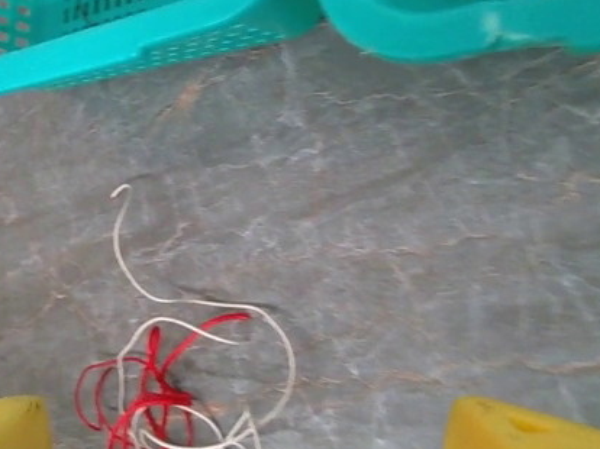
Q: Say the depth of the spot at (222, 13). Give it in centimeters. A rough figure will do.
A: roughly 17cm
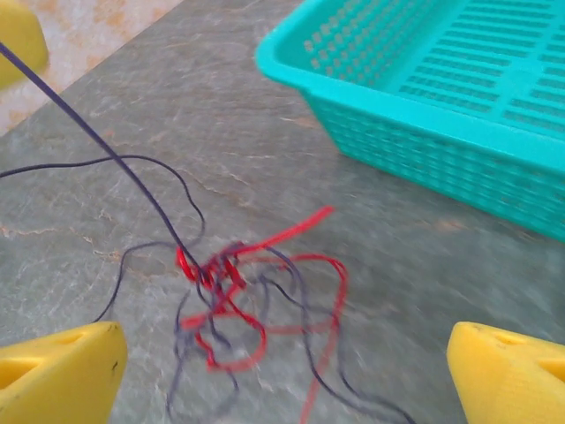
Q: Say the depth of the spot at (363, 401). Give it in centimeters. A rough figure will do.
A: roughly 19cm
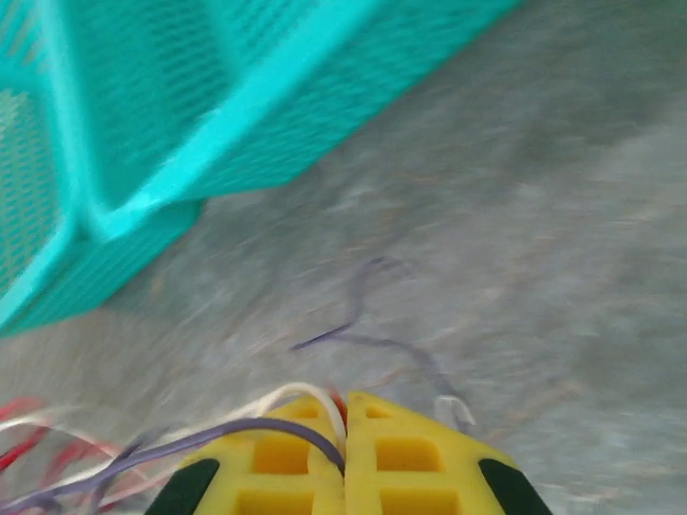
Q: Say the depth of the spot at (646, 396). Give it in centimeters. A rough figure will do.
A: roughly 16cm
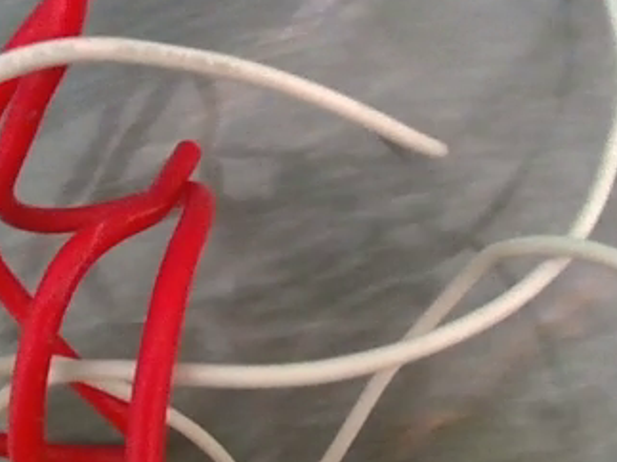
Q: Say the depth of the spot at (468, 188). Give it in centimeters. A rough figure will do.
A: roughly 9cm
